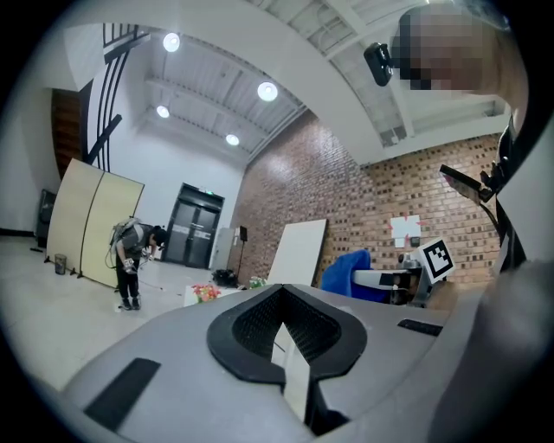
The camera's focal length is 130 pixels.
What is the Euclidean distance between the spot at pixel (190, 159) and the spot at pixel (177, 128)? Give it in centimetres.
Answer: 179.9 centimetres or so.
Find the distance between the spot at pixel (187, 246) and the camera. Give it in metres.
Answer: I'd say 4.642 metres.
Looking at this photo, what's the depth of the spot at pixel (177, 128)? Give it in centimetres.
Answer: Looks like 439.6 centimetres.
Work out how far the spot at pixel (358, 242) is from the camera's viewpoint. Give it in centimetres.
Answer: Somewhere near 141.4 centimetres.
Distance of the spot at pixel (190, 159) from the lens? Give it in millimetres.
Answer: Estimated at 4871 millimetres.
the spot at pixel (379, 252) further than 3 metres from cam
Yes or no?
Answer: No.
